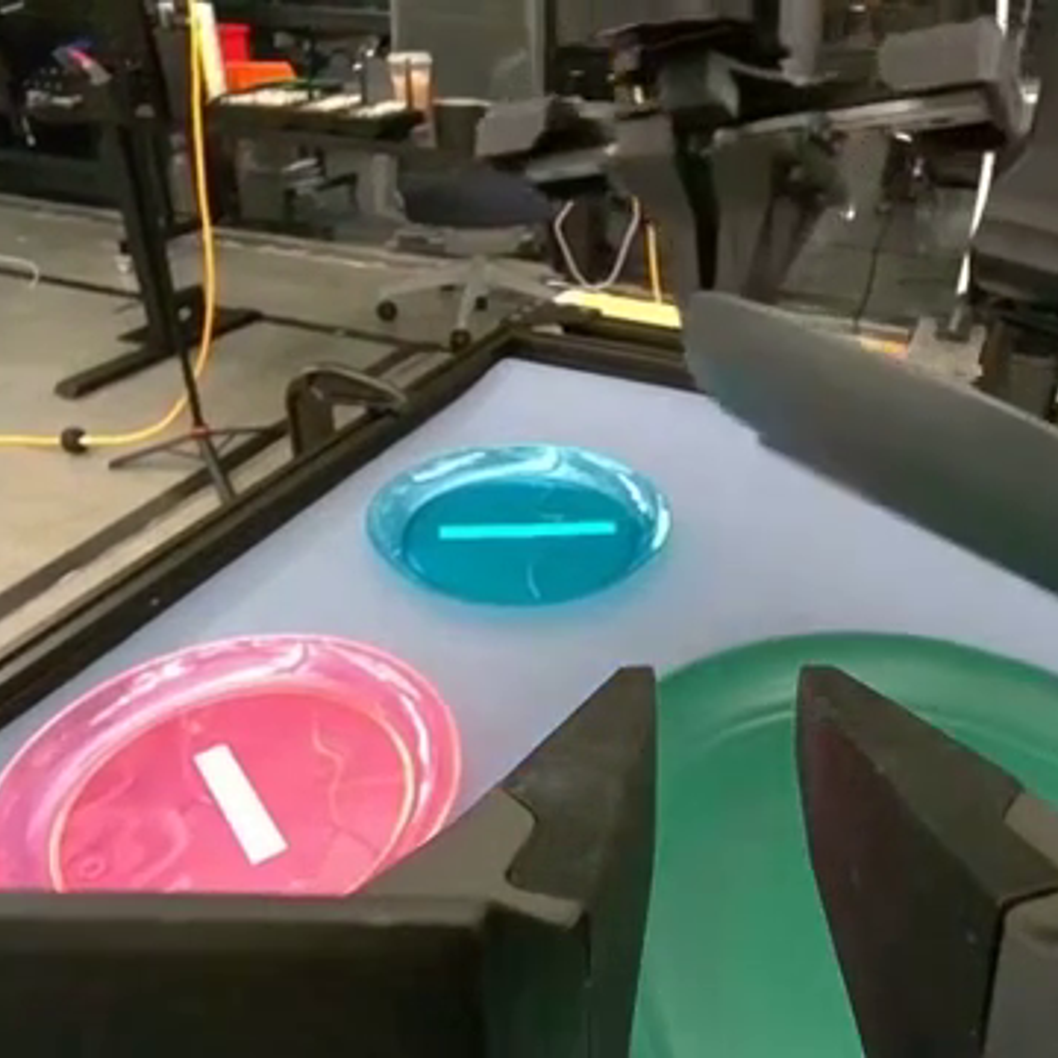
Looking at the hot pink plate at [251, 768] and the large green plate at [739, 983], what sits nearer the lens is the large green plate.
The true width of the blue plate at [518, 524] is 15.3 cm.
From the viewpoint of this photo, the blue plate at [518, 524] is 50.8 cm away.
